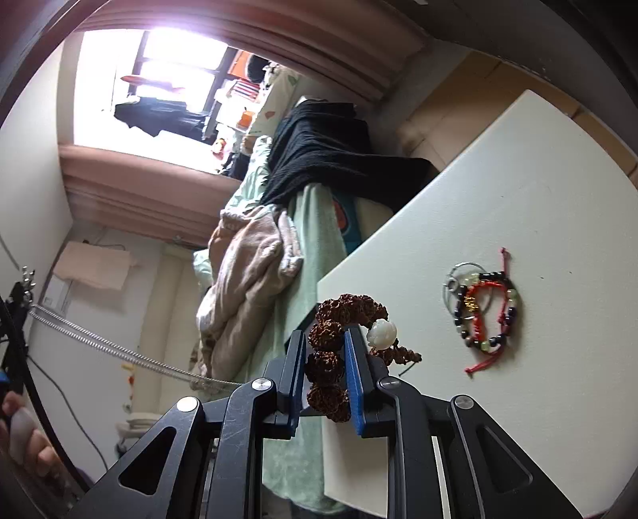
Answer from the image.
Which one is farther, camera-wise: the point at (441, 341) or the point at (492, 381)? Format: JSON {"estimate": "point at (441, 341)"}
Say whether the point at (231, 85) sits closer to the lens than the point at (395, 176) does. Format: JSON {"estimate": false}
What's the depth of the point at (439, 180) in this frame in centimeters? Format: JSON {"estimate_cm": 23.1}
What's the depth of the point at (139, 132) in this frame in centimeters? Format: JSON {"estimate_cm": 144.6}
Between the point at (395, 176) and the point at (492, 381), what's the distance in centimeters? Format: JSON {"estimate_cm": 72.2}
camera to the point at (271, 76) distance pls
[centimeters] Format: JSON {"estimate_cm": 110.2}
